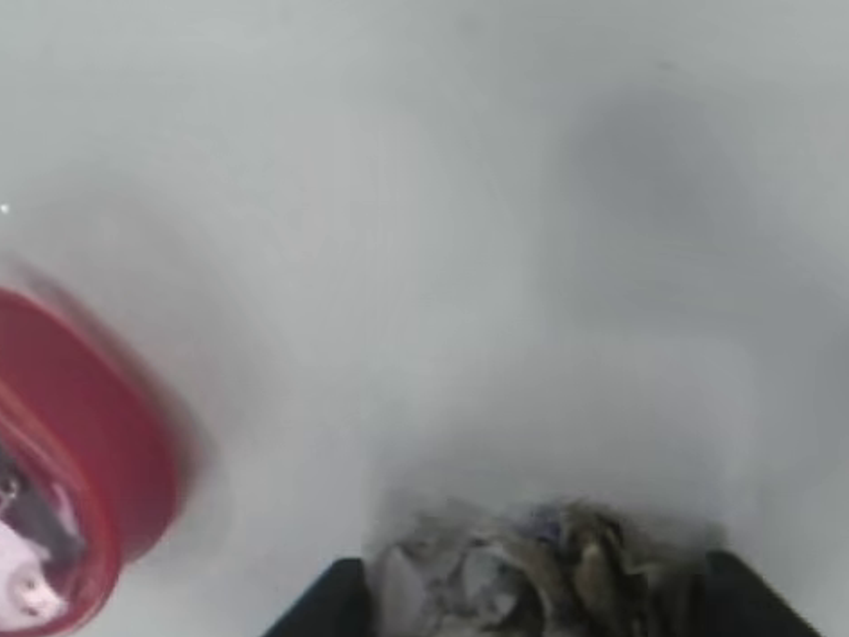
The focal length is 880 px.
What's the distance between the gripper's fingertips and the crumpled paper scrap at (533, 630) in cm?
1.1cm.

